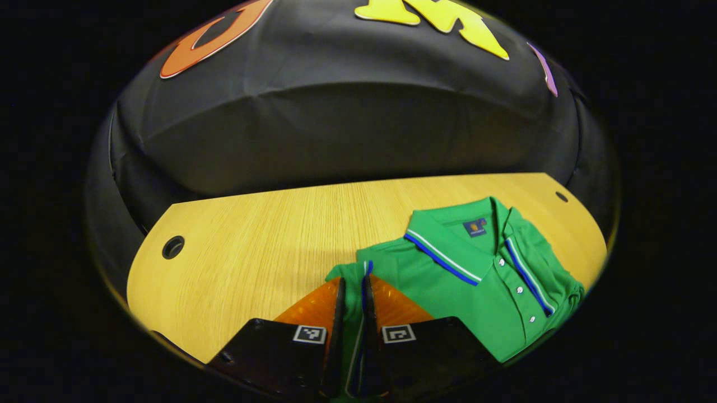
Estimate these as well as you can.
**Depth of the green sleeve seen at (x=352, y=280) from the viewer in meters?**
Maybe 0.137 m.

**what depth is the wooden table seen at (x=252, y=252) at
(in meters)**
The depth is 0.172 m.

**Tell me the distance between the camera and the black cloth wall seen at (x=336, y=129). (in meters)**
The black cloth wall seen at (x=336, y=129) sits about 0.230 m away.

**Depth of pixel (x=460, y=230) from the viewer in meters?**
Maybe 0.193 m.

